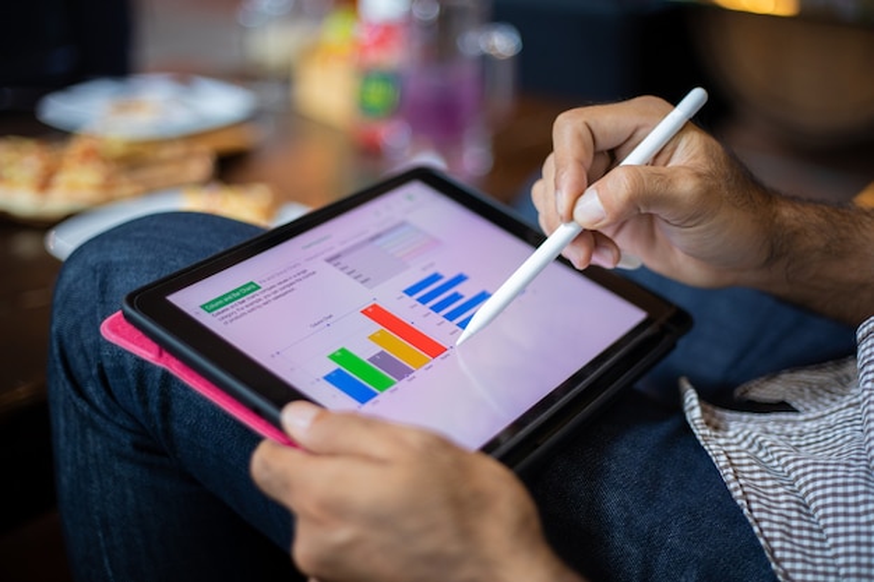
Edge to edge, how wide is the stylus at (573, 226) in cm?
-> 0.8cm.
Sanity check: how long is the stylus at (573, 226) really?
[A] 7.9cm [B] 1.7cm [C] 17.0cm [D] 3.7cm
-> C
